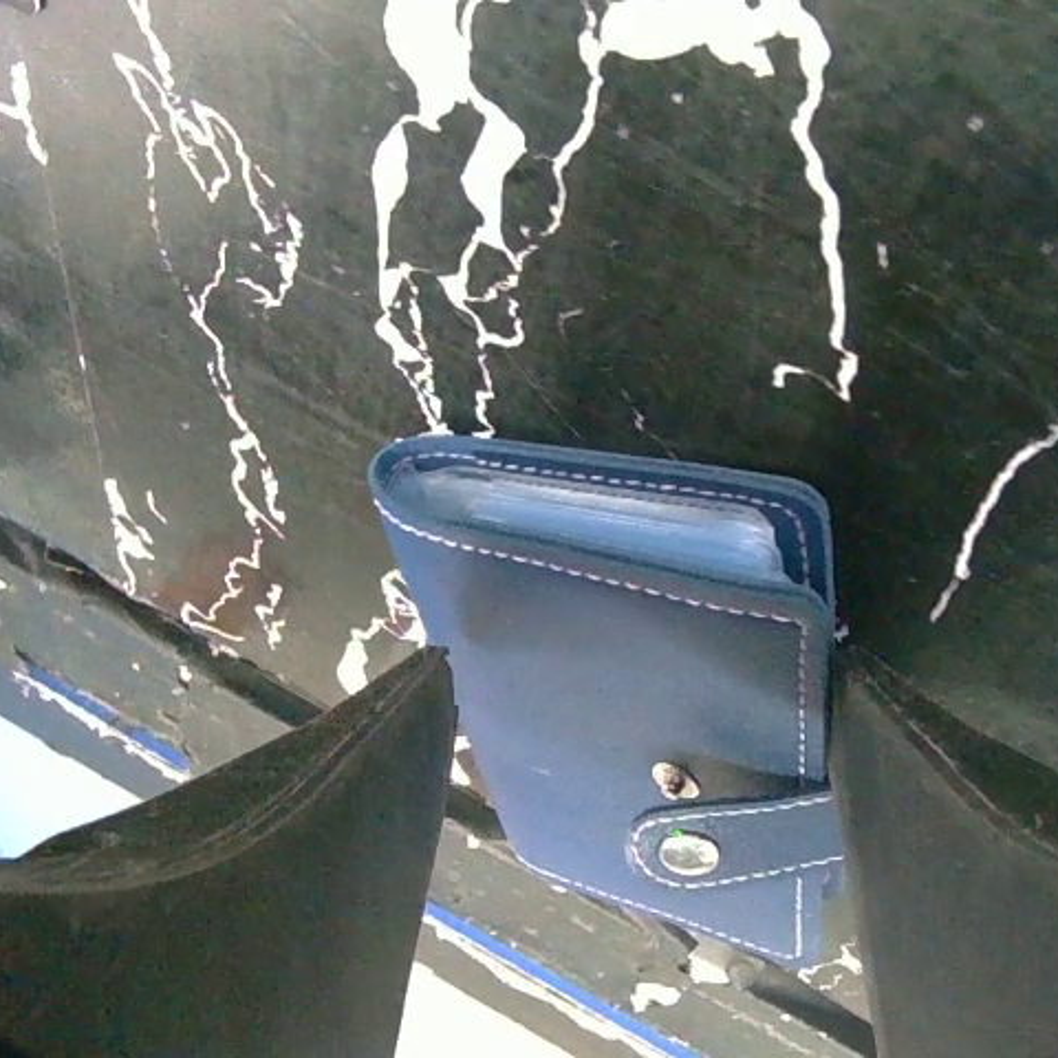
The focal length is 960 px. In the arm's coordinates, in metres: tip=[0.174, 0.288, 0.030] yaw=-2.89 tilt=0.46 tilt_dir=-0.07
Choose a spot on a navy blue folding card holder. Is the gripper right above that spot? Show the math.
Navy blue folding card holder: pixel (618, 574)
Going straight down, the gripper lands at: (637, 661)
Gap right in the picture ≈ -0.002 m
Gap up in the picture ≈ 0.019 m
Picture right, in the arm's axes = (cos(yaw), sin(yaw)) = (cos(-2.89), sin(-2.89)) = (-0.969, -0.249)
Picture up, in the arm's axes = (-sin(yaw), cos(yaw)) = (0.249, -0.969)
Move = gap right * picture right + gap up * picture up = -0.002 * (-0.969, -0.249) + 0.019 * (0.249, -0.969) = (0.007, -0.018) m
Goal = tip + move = (0.174, 0.288) + (0.007, -0.018) = (0.181, 0.270) m
Length of the move = sqrt(0.007^2 + (-0.018)^2) = 0.019 m
Lined up (within 0.02 m)? 0.019 < 0.02, so yes
